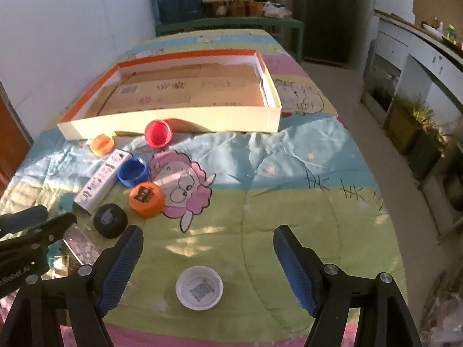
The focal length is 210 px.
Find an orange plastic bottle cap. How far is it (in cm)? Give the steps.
Position in the image: (146, 197)
Opposite edges: (135, 211), (159, 188)
Size in pixels = sqrt((159 - 135)^2 + (211 - 188)^2) = 33 px
True size ≈ 2.8 cm
Distance = focal length * true size / size in pixels = 210 * 2.8 / 33 = 17.8 cm
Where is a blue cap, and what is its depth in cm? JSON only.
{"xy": [133, 172], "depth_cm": 19.7}
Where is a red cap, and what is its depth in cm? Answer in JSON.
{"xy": [159, 135], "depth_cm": 22.3}
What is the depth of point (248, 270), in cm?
13.1
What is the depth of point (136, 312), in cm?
11.4
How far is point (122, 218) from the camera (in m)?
0.156
